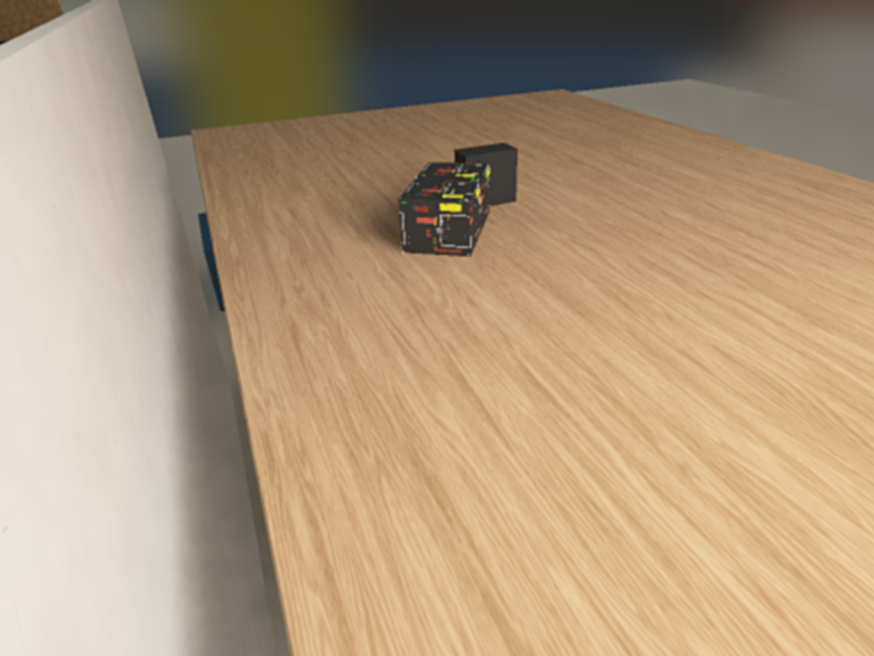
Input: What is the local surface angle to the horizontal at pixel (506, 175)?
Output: 90°
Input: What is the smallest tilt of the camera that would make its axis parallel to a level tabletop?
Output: 31°
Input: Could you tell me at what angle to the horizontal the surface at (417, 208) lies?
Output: 90°
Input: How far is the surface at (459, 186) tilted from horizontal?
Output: 0°
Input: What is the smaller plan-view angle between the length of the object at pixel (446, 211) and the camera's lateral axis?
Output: 77°
